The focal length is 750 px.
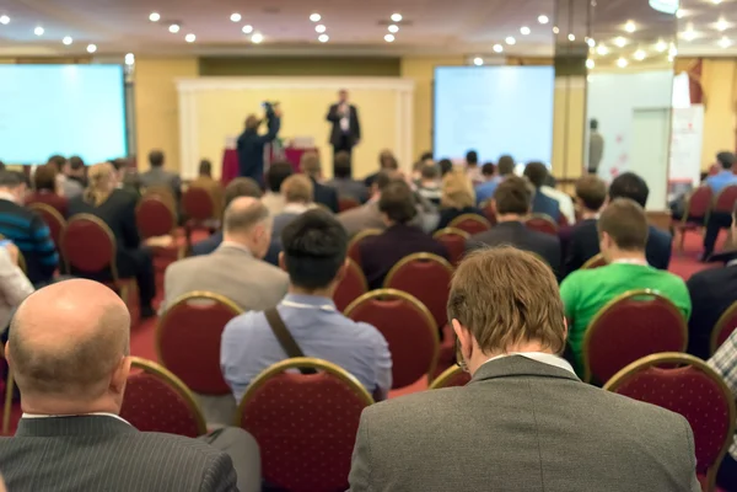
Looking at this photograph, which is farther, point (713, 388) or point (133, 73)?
point (133, 73)

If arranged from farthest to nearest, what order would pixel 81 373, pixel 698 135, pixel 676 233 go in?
pixel 698 135 → pixel 676 233 → pixel 81 373

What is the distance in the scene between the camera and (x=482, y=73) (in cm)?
1628

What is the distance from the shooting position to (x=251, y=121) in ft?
38.0

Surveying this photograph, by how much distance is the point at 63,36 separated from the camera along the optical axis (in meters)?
14.8

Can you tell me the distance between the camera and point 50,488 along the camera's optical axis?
4.21 ft

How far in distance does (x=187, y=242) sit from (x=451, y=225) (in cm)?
480

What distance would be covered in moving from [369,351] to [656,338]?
129 cm

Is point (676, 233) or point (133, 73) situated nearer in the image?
point (676, 233)

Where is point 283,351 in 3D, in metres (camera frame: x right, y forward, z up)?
(-0.28, 2.49, -0.35)

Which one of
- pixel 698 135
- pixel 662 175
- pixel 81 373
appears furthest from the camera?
pixel 698 135

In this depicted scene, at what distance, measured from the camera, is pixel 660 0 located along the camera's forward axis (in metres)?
8.15

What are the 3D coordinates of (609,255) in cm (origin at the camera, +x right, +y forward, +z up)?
(110, 340, -4)

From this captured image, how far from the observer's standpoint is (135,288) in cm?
744

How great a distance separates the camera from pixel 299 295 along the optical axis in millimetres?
2615

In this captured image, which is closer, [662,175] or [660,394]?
[660,394]

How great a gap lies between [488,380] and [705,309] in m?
2.40

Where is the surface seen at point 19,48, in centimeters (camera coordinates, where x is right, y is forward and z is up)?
(-758, 1622, 428)

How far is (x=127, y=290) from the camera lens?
6473 mm

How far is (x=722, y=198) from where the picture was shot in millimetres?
9070

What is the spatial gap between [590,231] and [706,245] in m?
5.61

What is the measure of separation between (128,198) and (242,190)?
1812 millimetres

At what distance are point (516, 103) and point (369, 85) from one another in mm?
3388
